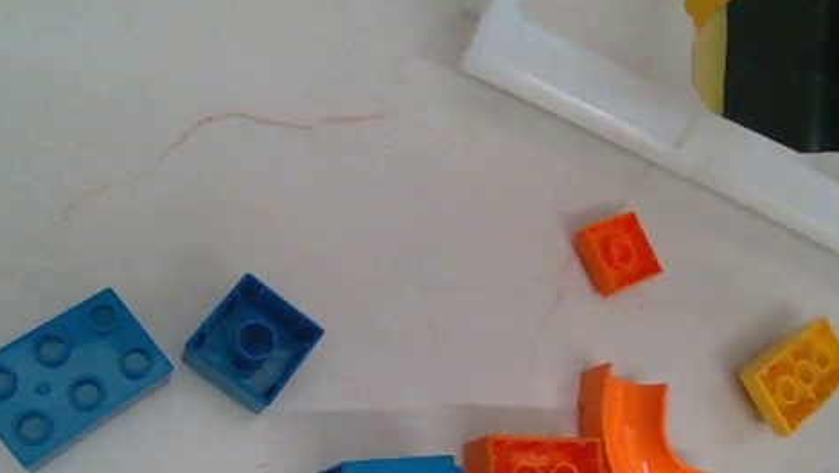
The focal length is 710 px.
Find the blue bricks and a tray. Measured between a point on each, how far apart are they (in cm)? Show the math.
Blue bricks: at (60, 373), depth ≈ 20.0 cm
Tray: at (599, 87), depth ≈ 31.3 cm
Difference across the image ≈ 21.3 cm
Depth difference = 31.3 − 20.0 = 11.3 cm
Total distance = √(difference across the image² + depth difference²) = √(21.3² + 11.3²) = 24.1 cm
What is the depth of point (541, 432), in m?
0.284
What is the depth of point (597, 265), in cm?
30.7
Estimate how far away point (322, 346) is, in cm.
25.5
